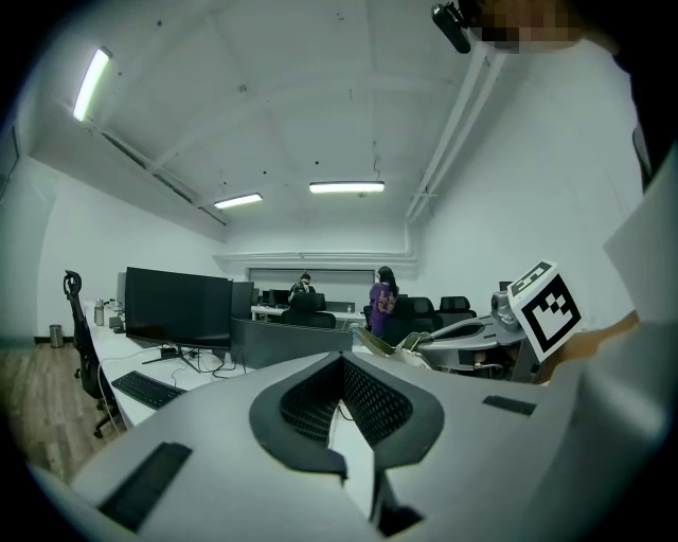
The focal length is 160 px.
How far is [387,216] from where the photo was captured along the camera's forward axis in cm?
364.3

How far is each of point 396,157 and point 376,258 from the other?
203.7 cm

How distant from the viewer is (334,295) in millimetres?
3953

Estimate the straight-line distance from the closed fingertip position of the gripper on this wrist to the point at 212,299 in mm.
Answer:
823

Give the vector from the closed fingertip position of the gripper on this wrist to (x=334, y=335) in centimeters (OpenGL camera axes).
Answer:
(-1.9, -21.0, -54.9)

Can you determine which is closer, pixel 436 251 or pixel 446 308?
pixel 446 308

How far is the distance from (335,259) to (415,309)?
270.4 cm

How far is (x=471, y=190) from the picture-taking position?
153.9 centimetres

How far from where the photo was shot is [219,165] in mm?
2359

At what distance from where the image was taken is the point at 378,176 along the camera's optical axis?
2.73 m

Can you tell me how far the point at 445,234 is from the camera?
2.35m

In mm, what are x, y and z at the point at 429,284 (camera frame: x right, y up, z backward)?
(1875, -216, -2978)

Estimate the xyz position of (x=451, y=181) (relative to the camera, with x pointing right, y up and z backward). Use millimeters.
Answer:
(1779, 1430, -1968)

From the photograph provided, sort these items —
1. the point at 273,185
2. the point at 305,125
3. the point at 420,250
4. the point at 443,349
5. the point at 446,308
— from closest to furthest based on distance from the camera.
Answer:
the point at 443,349
the point at 446,308
the point at 305,125
the point at 273,185
the point at 420,250

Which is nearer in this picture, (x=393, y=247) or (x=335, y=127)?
(x=335, y=127)

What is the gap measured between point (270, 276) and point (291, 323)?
319.7 cm

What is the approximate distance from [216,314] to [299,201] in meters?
3.58

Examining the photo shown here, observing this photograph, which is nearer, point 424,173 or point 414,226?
point 424,173

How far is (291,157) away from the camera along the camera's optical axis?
7.813ft

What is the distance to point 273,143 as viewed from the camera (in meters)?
2.07

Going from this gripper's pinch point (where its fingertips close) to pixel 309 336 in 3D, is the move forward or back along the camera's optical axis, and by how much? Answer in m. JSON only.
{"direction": "forward", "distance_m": 0.564}

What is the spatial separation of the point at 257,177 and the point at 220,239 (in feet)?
8.50

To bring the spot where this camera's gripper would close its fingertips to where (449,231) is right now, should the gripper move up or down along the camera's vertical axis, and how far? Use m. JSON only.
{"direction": "up", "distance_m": 0.729}

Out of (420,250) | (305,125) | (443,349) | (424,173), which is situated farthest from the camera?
(420,250)

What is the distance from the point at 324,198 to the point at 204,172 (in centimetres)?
270.2

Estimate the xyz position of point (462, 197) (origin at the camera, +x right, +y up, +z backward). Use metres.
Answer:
(1.746, 1.064, -1.772)

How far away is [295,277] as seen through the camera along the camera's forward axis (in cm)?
415.3
